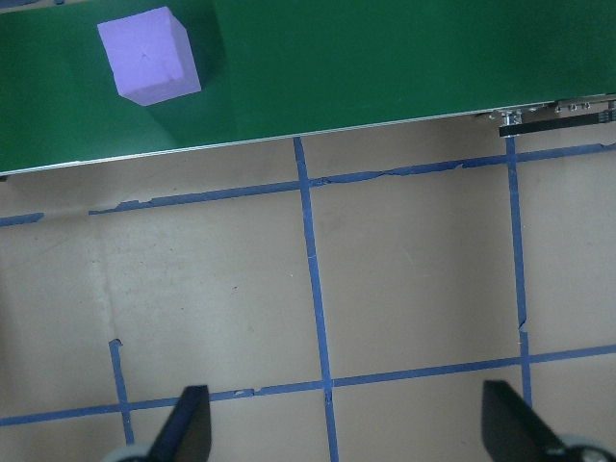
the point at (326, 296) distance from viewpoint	0.53 m
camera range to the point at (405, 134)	0.51 m
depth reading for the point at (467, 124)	0.51 m
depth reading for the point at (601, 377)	0.54 m
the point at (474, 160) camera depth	0.51 m
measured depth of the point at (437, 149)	0.51 m
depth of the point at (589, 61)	0.43 m
